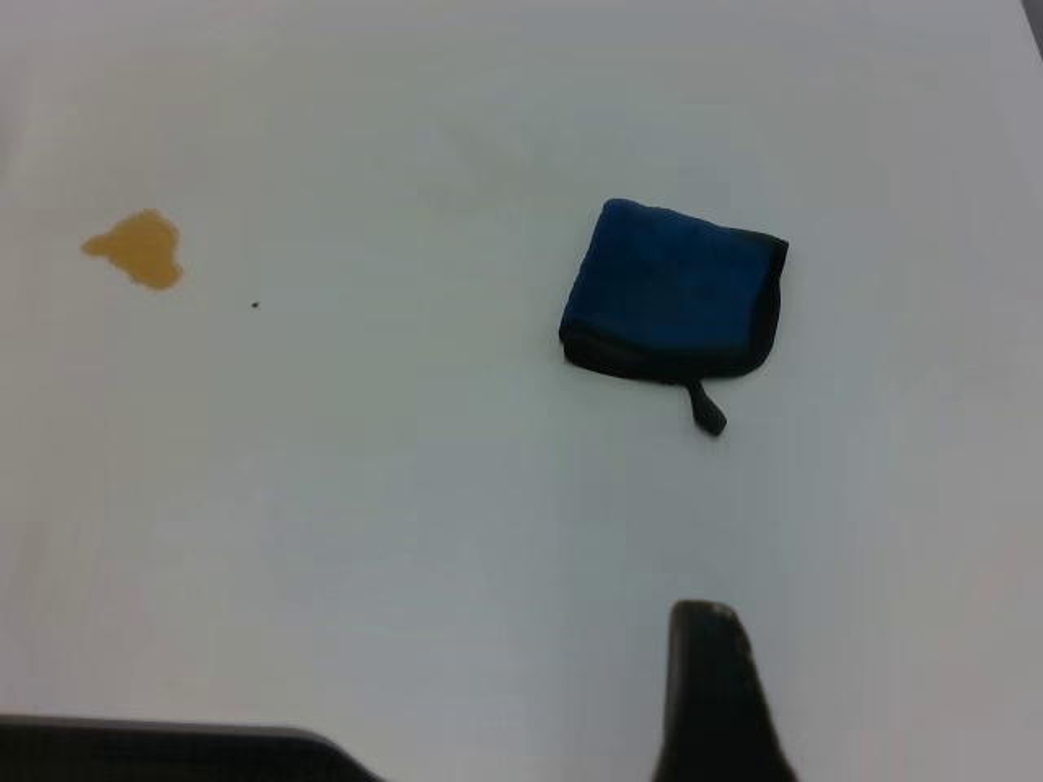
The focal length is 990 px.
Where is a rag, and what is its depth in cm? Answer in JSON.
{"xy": [670, 310], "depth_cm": 56.2}
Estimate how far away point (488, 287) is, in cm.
59.2
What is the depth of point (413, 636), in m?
0.48
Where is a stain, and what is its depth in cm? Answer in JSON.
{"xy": [139, 250], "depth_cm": 60.7}
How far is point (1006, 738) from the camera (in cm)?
45.8
